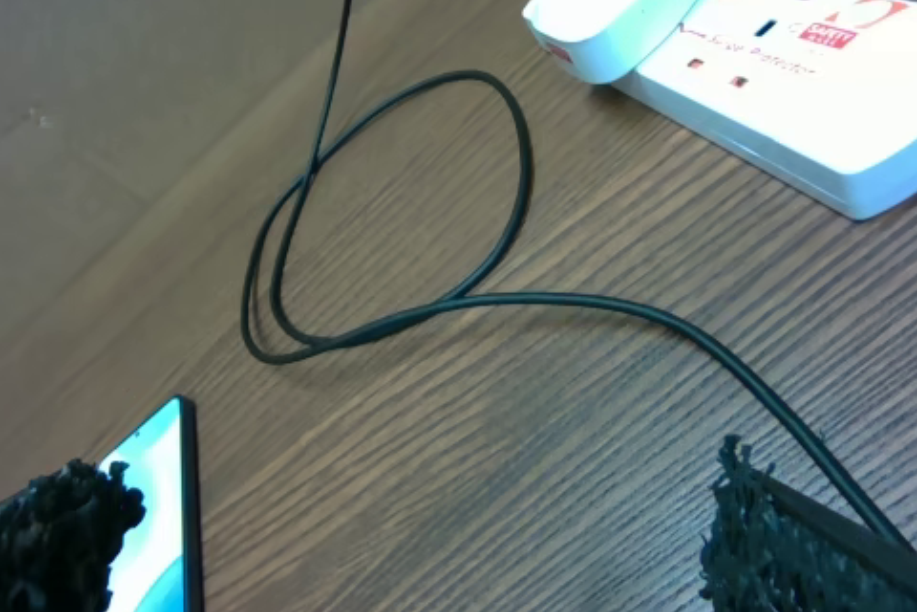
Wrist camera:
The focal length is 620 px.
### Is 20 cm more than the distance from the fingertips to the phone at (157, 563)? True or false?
false

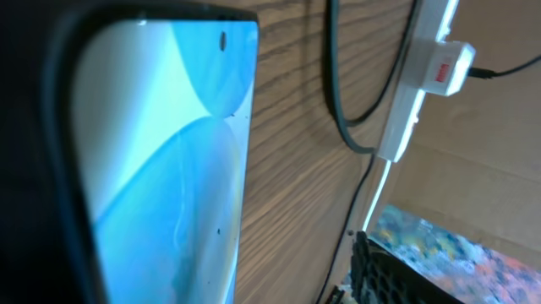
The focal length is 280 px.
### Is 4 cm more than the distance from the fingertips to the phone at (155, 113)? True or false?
false

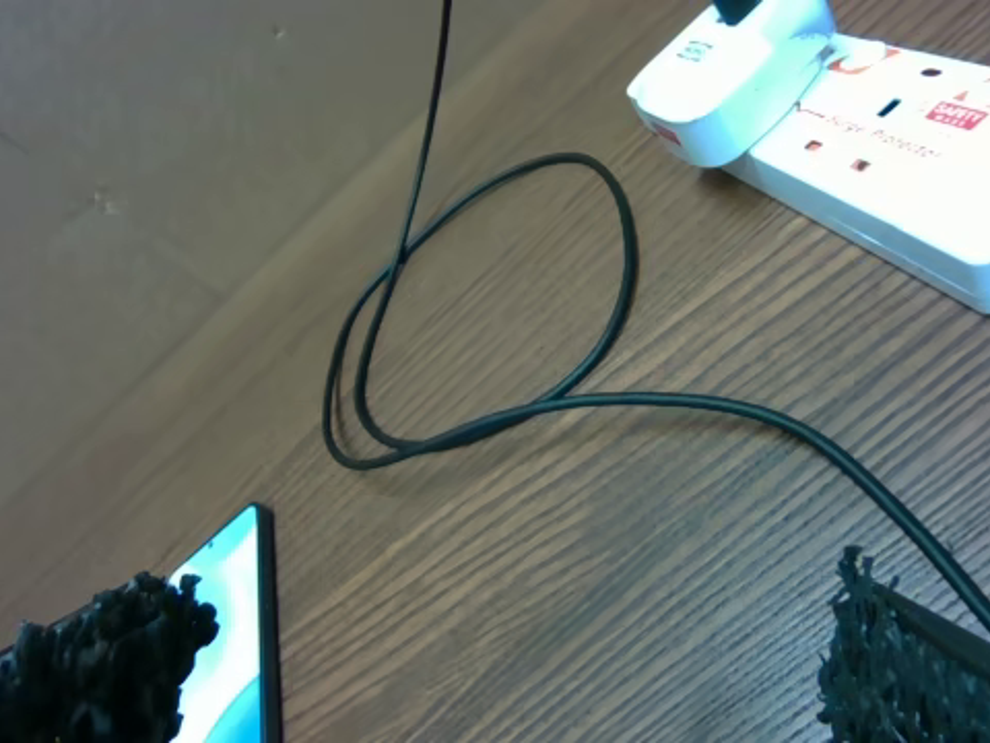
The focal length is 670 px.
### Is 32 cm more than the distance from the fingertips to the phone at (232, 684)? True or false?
true

